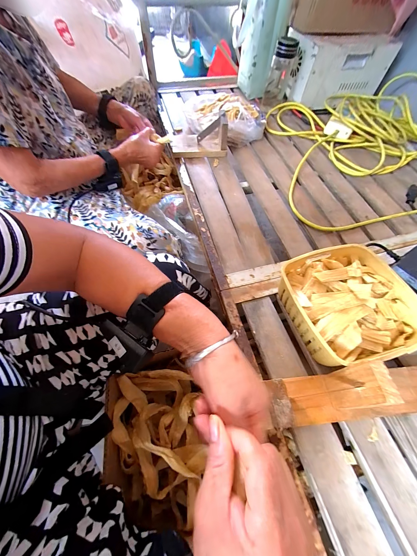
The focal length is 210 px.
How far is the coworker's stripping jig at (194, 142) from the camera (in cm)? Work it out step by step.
Opposite edges: (169, 144), (227, 144)
Actual span ≈ 16.8 cm
Apparent span = 227 − 169 = 58 px
Distance from the camera = focal length × actual span / apparent span = 210 × 16.8 / 58 = 60.8 cm
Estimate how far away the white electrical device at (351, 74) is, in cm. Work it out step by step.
Opposite edges: (295, 58), (395, 58)
Actual span ≈ 34.9 cm
Apparent span = 395 − 295 = 100 px
Distance from the camera = focal length × actual span / apparent span = 210 × 34.9 / 100 = 73.3 cm
